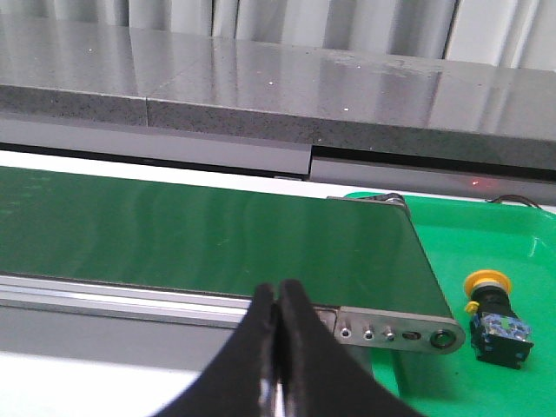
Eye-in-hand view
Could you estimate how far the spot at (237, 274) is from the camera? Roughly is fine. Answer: 29 centimeters
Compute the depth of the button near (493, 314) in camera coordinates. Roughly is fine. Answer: 33 centimeters
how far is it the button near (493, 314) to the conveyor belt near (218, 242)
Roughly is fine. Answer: 22 centimeters
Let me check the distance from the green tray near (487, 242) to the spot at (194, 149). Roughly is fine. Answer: 38 centimeters
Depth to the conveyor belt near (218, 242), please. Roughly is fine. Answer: 32 centimeters
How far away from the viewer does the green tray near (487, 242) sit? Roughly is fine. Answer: 48 centimeters
